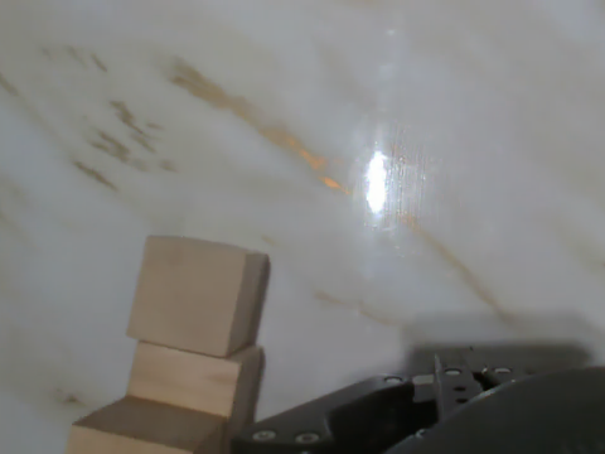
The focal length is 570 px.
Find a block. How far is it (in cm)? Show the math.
Location: (195, 313)
Edges: (188, 351), (210, 242)
Apparent size = sqrt((210 - 188)**2 + (351 - 242)**2) = 111 px
True size ~ 5.1 cm
Depth = focal length * true size / apparent size = 570 * 5.1 / 111 = 26.2 cm
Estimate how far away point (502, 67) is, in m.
0.31
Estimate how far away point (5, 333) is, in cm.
32.2
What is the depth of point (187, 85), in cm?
32.3
